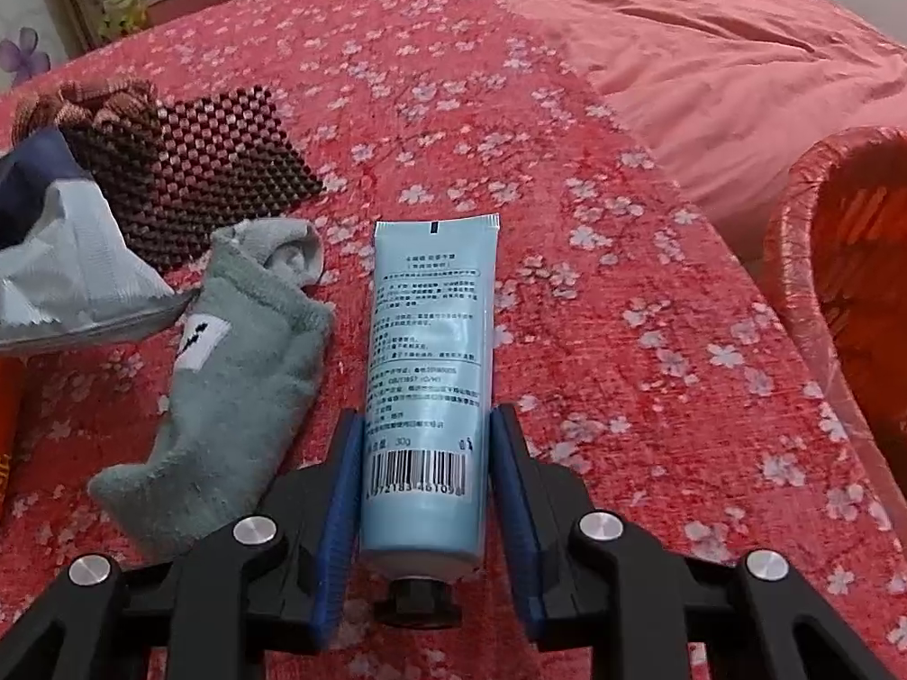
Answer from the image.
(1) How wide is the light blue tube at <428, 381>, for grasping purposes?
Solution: I'd estimate 0.9 inches.
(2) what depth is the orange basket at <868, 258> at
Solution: It's about 10.1 inches away.
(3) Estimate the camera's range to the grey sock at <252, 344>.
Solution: Somewhere near 5.2 inches.
